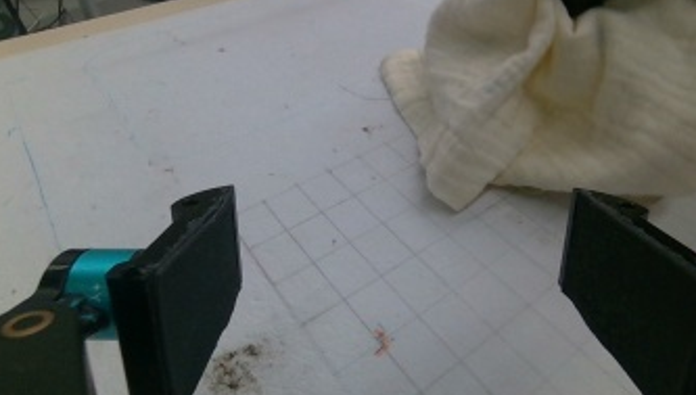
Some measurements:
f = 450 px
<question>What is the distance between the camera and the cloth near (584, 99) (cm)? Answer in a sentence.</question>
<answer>The estimated depth of the cloth near (584, 99) from the camera is 21.4 centimetres.</answer>
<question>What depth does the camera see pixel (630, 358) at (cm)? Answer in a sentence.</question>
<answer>Looking through the camera, pixel (630, 358) is about 8.0 centimetres away.</answer>
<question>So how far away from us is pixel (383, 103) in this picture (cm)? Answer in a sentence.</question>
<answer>Pixel (383, 103) appears at a camera distance of 29.5 centimetres.</answer>
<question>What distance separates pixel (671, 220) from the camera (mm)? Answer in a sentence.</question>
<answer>Measured from the camera, pixel (671, 220) is 213 millimetres away.</answer>
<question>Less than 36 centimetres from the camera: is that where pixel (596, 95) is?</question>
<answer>yes</answer>
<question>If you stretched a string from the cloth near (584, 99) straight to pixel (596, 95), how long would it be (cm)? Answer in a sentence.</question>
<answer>A straight line from the cloth near (584, 99) to pixel (596, 95) would be 0.6 centimetres long.</answer>
